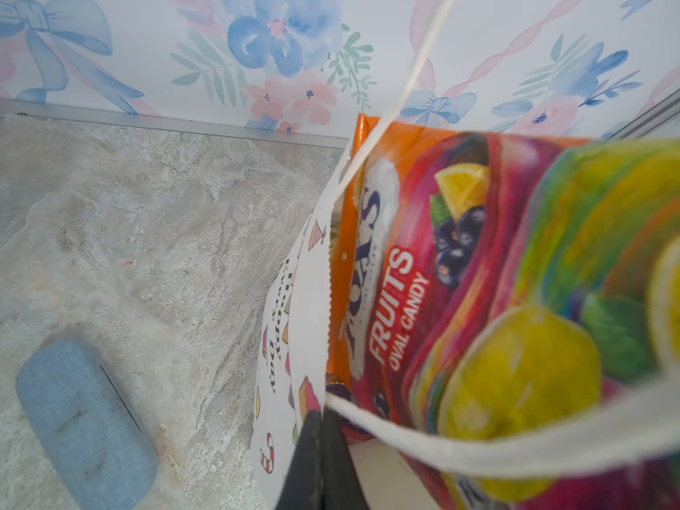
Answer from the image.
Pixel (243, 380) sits 32.1 cm from the camera.
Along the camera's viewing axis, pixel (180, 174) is 39.0 cm out.
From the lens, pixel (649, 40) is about 50.2 cm away.
